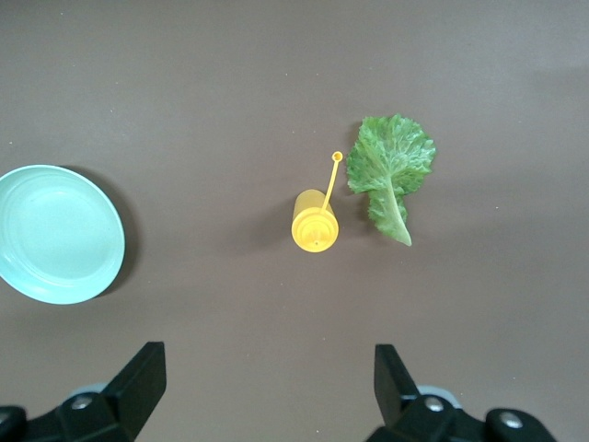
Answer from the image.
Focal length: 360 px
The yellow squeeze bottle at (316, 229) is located 19.6 centimetres from the end effector's fingertips.
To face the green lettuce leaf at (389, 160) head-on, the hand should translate 13.5 centimetres to the right and 10.5 centimetres up.
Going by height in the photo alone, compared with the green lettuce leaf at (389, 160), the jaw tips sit lower.
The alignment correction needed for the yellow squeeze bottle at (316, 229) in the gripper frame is 3.2 centimetres to the right and 3.1 centimetres up.
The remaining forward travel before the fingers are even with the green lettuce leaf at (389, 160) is 31.4 centimetres.
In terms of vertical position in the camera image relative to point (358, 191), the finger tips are further down.
